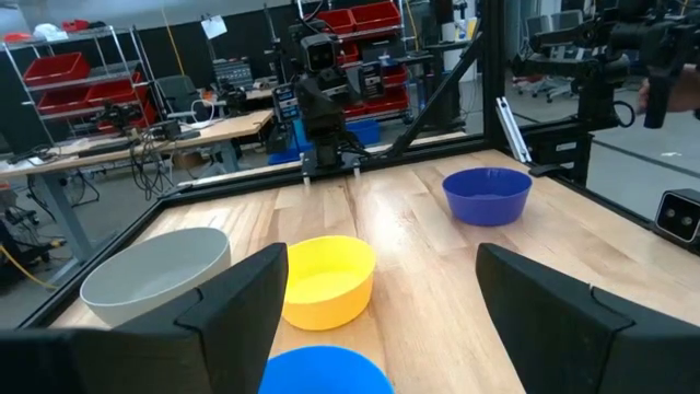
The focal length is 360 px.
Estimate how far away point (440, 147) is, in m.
0.781
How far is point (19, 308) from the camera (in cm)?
209.8
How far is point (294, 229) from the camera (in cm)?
56.2
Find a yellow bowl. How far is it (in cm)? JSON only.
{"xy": [331, 261], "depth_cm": 41.5}
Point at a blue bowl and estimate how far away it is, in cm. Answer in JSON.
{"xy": [506, 184], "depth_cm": 51.1}
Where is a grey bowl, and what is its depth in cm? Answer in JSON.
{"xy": [161, 267], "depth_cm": 46.0}
